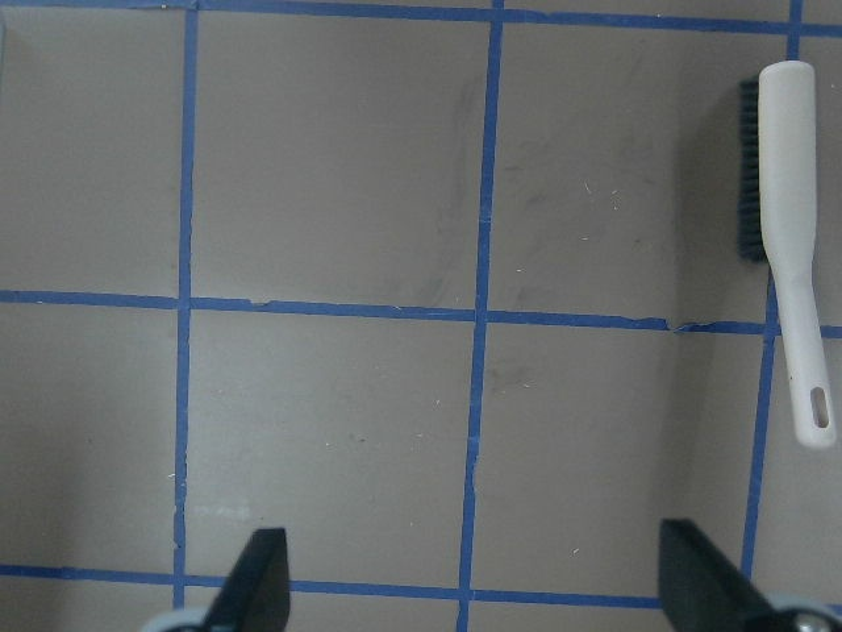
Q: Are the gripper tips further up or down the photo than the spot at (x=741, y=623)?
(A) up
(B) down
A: A
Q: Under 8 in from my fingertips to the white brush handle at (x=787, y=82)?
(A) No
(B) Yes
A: A
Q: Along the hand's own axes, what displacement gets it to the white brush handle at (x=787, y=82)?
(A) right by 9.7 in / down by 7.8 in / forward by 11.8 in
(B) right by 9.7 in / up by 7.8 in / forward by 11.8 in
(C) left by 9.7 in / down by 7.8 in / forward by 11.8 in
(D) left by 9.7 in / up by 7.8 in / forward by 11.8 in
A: B
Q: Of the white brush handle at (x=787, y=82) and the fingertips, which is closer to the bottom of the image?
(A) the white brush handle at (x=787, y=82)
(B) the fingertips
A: B
